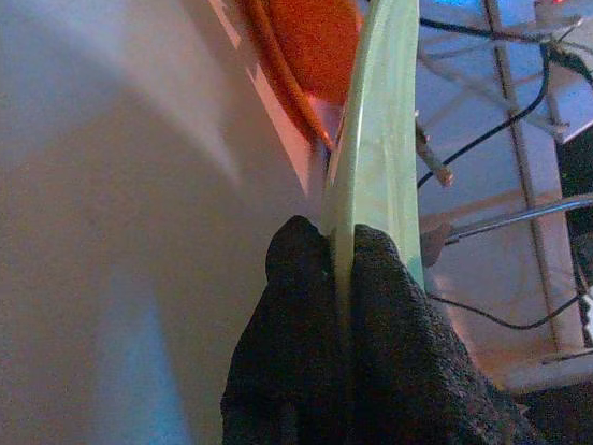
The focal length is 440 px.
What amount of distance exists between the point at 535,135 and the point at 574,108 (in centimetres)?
7.0

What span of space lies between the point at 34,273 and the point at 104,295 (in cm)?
1.8

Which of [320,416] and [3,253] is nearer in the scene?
[320,416]

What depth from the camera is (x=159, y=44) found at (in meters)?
0.168

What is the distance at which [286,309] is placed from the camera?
6.6 cm

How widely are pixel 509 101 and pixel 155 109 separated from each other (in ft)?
1.669

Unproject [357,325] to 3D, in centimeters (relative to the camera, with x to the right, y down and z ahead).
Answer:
(1.0, 1.7, 7.0)

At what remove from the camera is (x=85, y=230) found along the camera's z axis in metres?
0.103

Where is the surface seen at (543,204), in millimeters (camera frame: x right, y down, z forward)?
(321, -23, 568)

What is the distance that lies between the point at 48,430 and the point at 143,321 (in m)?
0.032

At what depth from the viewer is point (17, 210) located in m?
0.089

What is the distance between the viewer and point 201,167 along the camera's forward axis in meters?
0.169

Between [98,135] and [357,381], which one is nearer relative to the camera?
[357,381]

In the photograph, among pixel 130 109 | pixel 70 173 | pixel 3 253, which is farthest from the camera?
pixel 130 109

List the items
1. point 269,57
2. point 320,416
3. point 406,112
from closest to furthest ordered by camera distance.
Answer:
point 320,416 → point 406,112 → point 269,57

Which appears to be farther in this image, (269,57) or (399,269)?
(269,57)

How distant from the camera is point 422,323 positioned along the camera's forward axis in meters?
0.064

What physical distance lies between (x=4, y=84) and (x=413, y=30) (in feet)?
0.546

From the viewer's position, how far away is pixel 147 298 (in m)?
0.114

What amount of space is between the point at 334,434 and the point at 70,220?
0.250 feet

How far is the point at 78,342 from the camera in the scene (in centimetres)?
9.2

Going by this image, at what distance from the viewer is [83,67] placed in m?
0.120

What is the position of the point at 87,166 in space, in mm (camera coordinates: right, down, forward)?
(-54, -14, 110)
